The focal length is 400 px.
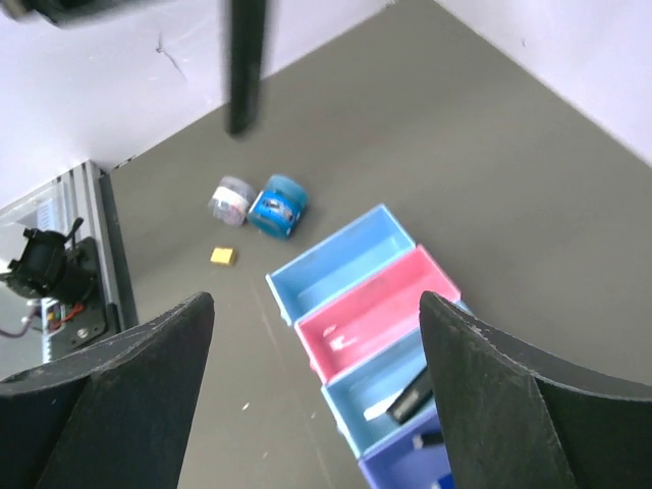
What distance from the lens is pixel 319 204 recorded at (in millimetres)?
601

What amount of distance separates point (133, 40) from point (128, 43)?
1.1 cm

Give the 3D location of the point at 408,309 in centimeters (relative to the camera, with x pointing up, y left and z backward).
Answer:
(-7.5, -10.0, -48.9)

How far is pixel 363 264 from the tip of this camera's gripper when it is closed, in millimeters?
387

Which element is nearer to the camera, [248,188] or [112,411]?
[112,411]

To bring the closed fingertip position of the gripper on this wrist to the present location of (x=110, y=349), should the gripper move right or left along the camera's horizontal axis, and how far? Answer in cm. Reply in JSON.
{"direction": "left", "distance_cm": 4.5}

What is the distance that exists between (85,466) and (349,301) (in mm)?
397

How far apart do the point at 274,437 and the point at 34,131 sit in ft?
2.34

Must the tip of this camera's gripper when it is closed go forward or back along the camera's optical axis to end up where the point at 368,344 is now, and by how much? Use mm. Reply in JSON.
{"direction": "forward", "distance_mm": 334}

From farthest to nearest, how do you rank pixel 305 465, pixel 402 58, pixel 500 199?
1. pixel 402 58
2. pixel 500 199
3. pixel 305 465

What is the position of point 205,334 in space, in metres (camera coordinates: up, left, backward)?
(-0.030, 0.042, -0.137)

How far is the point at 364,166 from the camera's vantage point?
1.996 ft

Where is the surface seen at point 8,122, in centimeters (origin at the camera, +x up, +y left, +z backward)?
(22.6, 57.3, -71.2)

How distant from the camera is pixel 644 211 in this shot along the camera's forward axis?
0.46 metres

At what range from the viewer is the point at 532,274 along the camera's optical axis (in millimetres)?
467

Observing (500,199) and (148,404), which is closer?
(148,404)

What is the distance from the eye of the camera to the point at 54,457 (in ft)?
0.20

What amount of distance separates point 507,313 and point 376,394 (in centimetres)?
17.7

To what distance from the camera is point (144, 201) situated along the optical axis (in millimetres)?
719

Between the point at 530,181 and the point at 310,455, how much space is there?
1.429ft

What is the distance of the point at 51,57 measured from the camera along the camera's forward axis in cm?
66.3

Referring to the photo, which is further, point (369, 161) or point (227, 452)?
point (369, 161)

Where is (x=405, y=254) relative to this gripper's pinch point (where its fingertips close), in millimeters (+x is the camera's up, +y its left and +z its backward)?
(13, -92, -294)

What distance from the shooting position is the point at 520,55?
1.968 feet

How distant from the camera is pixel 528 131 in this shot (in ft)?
1.81

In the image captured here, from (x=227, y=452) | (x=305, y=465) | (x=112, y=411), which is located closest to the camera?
(x=112, y=411)

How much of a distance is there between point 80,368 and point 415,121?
24.05 inches
